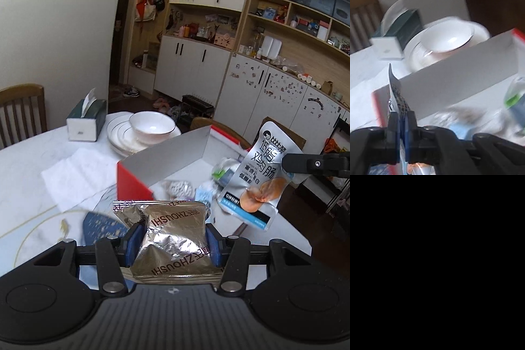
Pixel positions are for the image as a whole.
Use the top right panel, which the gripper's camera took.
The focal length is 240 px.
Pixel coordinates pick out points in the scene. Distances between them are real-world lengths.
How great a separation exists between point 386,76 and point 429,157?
0.52m

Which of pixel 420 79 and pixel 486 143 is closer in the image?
pixel 486 143

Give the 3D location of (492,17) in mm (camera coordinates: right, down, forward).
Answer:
(516, -631, 2156)

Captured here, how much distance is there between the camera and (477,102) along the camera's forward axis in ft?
1.54

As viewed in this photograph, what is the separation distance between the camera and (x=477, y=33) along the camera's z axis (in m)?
0.55

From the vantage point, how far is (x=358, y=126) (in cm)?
50.3

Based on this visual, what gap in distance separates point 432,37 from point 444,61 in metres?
0.14

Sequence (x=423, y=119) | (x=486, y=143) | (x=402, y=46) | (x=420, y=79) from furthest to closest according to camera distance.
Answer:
(x=402, y=46)
(x=423, y=119)
(x=420, y=79)
(x=486, y=143)

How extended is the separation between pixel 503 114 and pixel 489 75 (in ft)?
0.35

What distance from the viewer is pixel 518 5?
2182 mm

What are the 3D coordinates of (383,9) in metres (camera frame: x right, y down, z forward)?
(-0.301, -0.438, 1.315)

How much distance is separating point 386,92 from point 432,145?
323mm

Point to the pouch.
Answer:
(396, 95)

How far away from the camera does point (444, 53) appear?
0.47m

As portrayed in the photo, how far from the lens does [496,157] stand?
0.08m

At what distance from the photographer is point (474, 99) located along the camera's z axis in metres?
0.48

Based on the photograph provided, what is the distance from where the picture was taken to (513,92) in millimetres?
377
